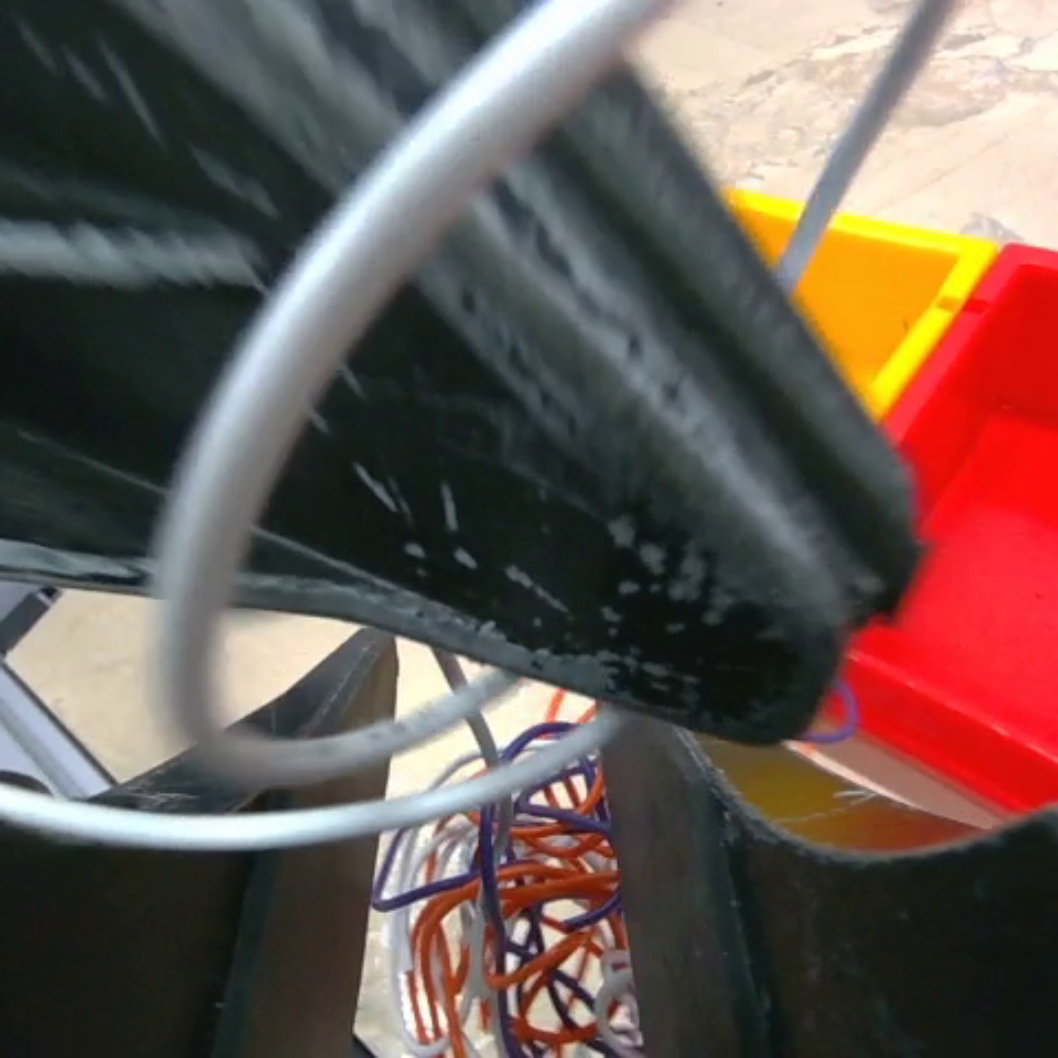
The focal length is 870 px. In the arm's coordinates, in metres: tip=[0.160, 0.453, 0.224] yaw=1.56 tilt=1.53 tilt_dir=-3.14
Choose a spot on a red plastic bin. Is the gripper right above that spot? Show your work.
Red plastic bin: pixel (1026, 671)
Where the gripper would land: (701, 927)
Error right in the picture ≈ 0.127 m
Error up in the picture ≈ 0.075 m
Picture right, in the arm's axes = (cos(yaw), sin(yaw)) = (cos(1.56), sin(1.56)) = (0.011, 1.000)
Picture up, in the arm's axes = (-sin(yaw), cos(yaw)) = (-1.000, 0.011)
Move = error right * picture right + error up * picture up = 0.127 * (0.011, 1.000) + 0.075 * (-1.000, 0.011) = (-0.074, 0.128) m
Target = tip + move = (0.160, 0.453) + (-0.074, 0.128) = (0.086, 0.581) m
Length of the move = sqrt((-0.074)^2 + 0.128^2) = 0.148 m
Lined up (within 0.02 m)? 0.148 >= 0.02, so no
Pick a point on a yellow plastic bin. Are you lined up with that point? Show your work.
Yellow plastic bin: pixel (884, 287)
Where the gripper would land: (701, 927)
Error right in the picture ≈ 0.119 m
Error up in the picture ≈ 0.223 m
Picture right, in the arm's axes = (cos(yaw), sin(yaw)) = (cos(1.56), sin(1.56)) = (0.011, 1.000)
Picture up, in the arm's axes = (-sin(yaw), cos(yaw)) = (-1.000, 0.011)
Move = error right * picture right + error up * picture up = 0.119 * (0.011, 1.000) + 0.223 * (-1.000, 0.011) = (-0.222, 0.121) m
Target = tip + move = (0.160, 0.453) + (-0.222, 0.121) = (-0.062, 0.574) m
Length of the move = sqrt((-0.222)^2 + 0.121^2) = 0.253 m
Lined up (within 0.02 m)? 0.253 >= 0.02, so no
